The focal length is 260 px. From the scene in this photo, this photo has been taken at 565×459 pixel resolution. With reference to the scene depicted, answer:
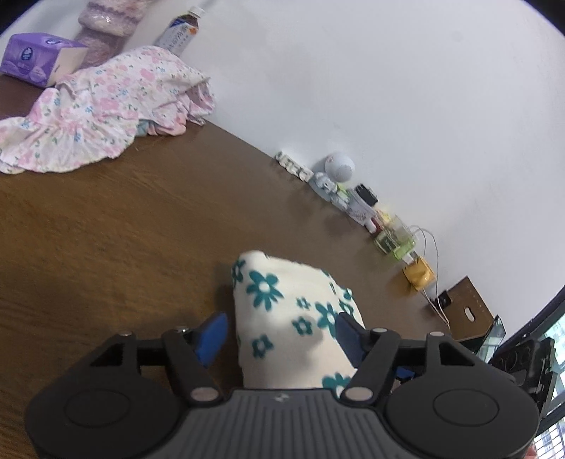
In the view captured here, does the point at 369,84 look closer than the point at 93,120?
No

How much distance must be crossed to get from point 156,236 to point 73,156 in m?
0.123

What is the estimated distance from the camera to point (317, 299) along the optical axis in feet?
0.660

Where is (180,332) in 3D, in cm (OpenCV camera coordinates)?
(-4.1, 3.0, 9.7)

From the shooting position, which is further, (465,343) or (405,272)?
(405,272)

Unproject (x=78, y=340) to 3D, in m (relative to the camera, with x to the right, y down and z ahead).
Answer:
(-0.118, 0.049, 0.113)

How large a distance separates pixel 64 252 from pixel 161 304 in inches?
3.29

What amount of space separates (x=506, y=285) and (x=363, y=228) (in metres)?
1.158

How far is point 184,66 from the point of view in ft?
1.138

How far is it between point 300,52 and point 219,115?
24.6 centimetres

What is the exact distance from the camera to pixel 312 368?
15.0 centimetres

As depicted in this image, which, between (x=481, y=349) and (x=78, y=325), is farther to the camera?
(x=481, y=349)

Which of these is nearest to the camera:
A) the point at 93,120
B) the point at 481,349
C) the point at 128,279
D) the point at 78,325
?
the point at 78,325

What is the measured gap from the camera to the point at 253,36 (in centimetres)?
42.5

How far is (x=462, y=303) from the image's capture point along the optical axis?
120.9 cm

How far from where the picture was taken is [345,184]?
791mm

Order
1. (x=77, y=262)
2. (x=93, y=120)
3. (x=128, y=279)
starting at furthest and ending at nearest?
1. (x=93, y=120)
2. (x=128, y=279)
3. (x=77, y=262)

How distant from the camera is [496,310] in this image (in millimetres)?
1193

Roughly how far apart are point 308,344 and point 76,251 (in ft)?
0.573

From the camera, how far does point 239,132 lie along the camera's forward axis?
59.0cm

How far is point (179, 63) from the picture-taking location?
1.123ft

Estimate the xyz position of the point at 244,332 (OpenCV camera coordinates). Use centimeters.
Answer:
(-2.5, 5.0, 16.8)

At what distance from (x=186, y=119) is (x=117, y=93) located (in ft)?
0.677
